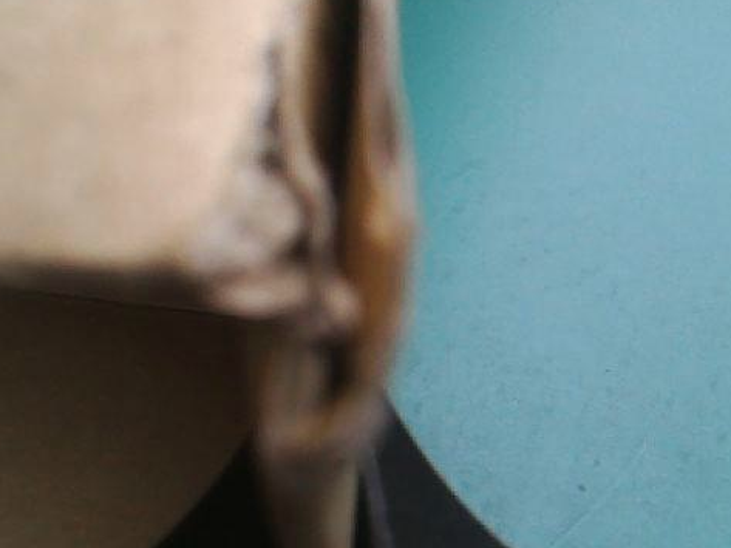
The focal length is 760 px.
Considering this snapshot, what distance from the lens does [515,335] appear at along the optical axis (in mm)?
265

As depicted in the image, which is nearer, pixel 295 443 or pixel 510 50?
pixel 295 443

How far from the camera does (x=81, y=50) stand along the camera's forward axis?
0.18m

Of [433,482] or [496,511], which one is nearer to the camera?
[433,482]

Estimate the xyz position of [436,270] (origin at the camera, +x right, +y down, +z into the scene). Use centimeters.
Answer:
(2.5, -0.1, 27.6)

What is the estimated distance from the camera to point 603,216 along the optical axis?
287mm

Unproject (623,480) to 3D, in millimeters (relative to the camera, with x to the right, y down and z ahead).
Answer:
(78, 63, 243)

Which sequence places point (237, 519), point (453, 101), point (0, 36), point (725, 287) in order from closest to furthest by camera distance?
1. point (237, 519)
2. point (0, 36)
3. point (725, 287)
4. point (453, 101)

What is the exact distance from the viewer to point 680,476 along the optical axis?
0.802ft

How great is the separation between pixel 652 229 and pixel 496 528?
123 mm

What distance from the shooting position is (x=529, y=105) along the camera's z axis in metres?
0.31

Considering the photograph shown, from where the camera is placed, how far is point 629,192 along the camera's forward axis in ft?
0.96

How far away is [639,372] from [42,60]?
0.20 meters

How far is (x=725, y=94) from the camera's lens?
31.4 centimetres

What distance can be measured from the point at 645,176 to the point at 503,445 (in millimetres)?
120

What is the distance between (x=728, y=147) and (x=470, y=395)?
0.474 feet

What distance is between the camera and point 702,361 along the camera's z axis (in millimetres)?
262

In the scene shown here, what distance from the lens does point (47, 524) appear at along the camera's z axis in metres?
0.20

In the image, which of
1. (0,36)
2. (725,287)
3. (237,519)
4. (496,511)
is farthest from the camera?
(725,287)

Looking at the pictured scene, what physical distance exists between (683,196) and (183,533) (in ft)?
0.85

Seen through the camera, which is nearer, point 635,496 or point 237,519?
point 237,519

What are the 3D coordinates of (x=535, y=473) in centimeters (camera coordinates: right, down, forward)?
(5.2, 6.1, 24.4)
